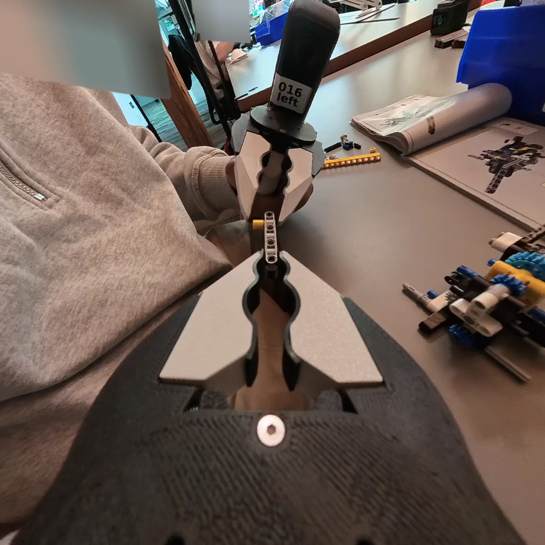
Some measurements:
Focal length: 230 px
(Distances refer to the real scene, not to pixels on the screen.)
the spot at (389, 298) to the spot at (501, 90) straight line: 0.314 m
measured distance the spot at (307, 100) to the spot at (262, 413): 0.282 m
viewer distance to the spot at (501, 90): 0.278 m
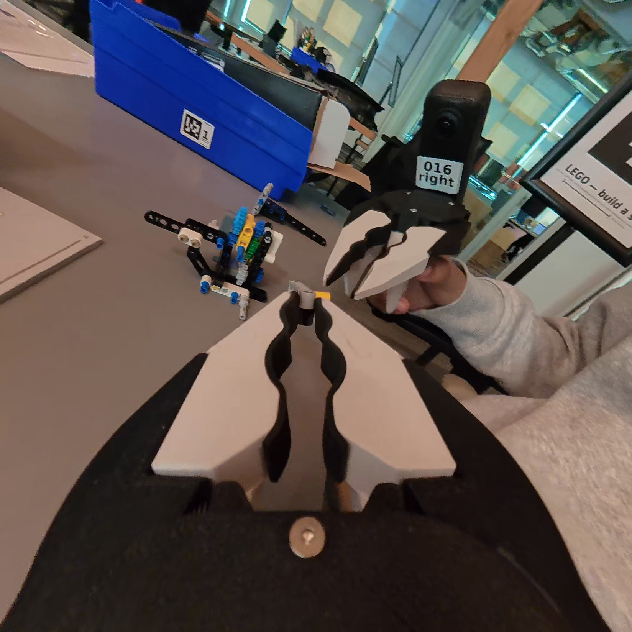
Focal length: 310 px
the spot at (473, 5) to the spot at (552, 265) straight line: 4.008 m
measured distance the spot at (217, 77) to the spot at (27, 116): 0.197 m
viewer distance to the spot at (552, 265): 2.655 m
